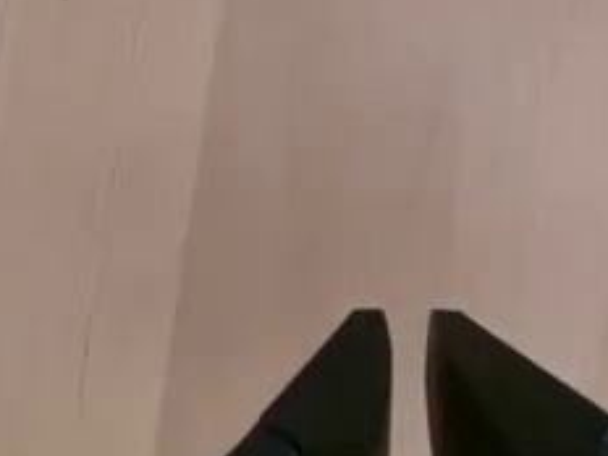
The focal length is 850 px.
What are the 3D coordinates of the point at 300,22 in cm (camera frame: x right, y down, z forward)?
(-0.1, -4.4, 18.2)

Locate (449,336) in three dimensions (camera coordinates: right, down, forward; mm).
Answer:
(16, 12, 95)

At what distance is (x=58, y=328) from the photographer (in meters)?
0.190

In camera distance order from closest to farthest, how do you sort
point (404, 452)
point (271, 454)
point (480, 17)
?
point (271, 454) → point (404, 452) → point (480, 17)

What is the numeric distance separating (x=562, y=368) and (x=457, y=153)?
5.2 centimetres

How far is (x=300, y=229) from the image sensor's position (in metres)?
0.186

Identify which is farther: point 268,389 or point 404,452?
point 268,389

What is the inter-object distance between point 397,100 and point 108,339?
82 millimetres

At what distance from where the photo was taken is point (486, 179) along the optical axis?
0.184m

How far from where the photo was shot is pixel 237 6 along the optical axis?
18.2cm

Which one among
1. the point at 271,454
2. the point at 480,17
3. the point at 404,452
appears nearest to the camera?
the point at 271,454

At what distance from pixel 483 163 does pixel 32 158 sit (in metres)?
0.097

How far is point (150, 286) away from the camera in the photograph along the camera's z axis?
0.619 feet

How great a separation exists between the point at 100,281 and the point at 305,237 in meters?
0.046

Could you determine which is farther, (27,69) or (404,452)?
(27,69)

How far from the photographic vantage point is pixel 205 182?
18.6 cm

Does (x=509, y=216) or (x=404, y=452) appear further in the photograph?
(x=509, y=216)

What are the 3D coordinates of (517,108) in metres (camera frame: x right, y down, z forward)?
(0.046, -0.026, 0.182)

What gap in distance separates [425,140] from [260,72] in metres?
0.038

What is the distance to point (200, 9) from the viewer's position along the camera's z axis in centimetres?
18.3

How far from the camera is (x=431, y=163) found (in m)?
0.184

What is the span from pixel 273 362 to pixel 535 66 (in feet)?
0.280

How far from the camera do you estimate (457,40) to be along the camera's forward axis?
18.1 centimetres
